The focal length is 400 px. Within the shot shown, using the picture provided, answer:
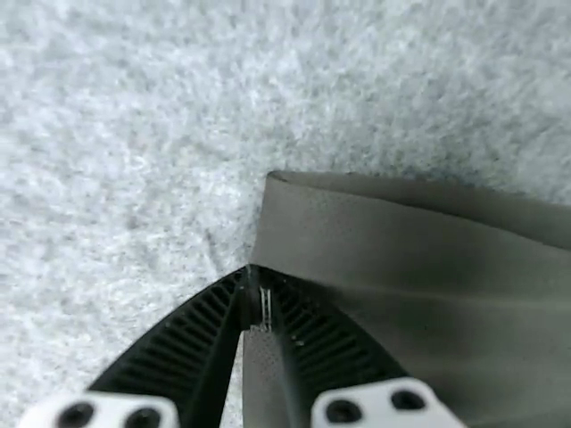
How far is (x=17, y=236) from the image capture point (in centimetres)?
12.6

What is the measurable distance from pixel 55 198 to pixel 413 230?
10.3cm

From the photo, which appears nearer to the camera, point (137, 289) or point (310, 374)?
point (310, 374)

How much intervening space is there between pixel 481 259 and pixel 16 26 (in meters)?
0.14

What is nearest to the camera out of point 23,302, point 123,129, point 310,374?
point 310,374

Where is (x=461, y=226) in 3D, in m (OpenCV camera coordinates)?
(0.053, 0.005, 0.116)

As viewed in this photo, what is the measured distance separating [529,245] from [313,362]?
0.247 feet

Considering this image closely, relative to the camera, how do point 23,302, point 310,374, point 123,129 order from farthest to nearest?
point 23,302 → point 123,129 → point 310,374

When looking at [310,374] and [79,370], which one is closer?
[310,374]

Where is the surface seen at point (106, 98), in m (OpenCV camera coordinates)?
(-0.043, -0.028, 0.104)

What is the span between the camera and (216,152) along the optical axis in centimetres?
11.2

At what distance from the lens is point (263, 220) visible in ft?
0.40

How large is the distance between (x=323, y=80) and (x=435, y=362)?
0.326 ft

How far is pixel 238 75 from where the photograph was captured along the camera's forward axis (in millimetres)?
101

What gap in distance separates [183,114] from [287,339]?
0.205 ft

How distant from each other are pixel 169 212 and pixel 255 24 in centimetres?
5.8

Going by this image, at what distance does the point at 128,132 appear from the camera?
10.9 centimetres

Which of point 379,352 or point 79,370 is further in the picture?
point 79,370

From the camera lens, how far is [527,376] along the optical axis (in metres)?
0.14

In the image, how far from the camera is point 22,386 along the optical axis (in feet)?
0.53

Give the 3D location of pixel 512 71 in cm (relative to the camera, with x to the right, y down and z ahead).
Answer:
(5.8, -3.4, 10.0)

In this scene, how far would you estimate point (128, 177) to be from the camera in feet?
0.38

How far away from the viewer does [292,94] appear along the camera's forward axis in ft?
0.34
